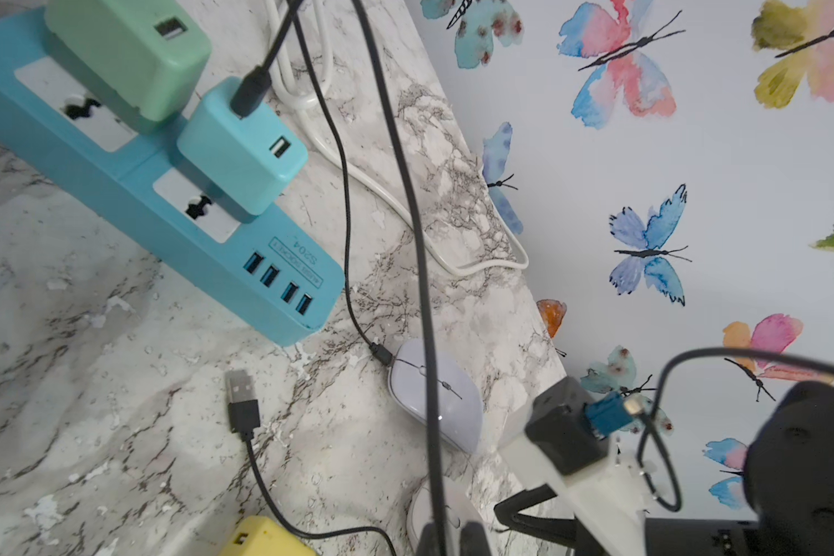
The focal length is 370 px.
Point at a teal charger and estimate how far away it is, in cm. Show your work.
Position in the image: (242, 155)
Edges: (210, 180), (273, 110)
Size in the image = sqrt((273 - 210)^2 + (180 - 110)^2) = 94 px
Real size: about 4.1 cm
Depth = focal length * real size / size in the image = 370 * 4.1 / 94 = 16.1 cm
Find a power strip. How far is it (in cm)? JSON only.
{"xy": [136, 177], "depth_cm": 16.0}
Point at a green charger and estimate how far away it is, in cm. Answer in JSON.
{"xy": [131, 44], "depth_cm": 13.4}
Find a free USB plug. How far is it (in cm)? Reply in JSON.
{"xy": [242, 402], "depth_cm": 19.4}
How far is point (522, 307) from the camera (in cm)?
49.3
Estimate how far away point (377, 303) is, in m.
0.29
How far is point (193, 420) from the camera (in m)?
0.18
